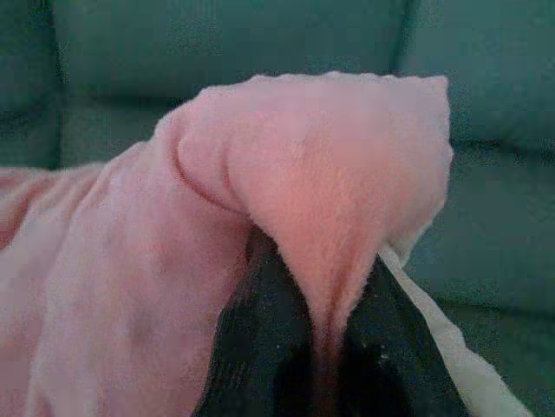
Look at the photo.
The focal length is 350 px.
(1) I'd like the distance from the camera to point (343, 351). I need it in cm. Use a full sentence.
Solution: Point (343, 351) is at a depth of 6.2 cm.
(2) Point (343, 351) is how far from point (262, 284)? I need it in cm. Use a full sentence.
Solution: The 3D distance between point (262, 284) and point (343, 351) comes to 1.8 cm.
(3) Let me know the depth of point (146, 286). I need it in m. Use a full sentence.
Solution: Along the camera's viewing axis, point (146, 286) is 0.091 m out.
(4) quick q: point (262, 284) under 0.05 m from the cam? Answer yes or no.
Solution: No.
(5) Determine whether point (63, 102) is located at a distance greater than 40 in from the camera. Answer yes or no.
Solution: No.
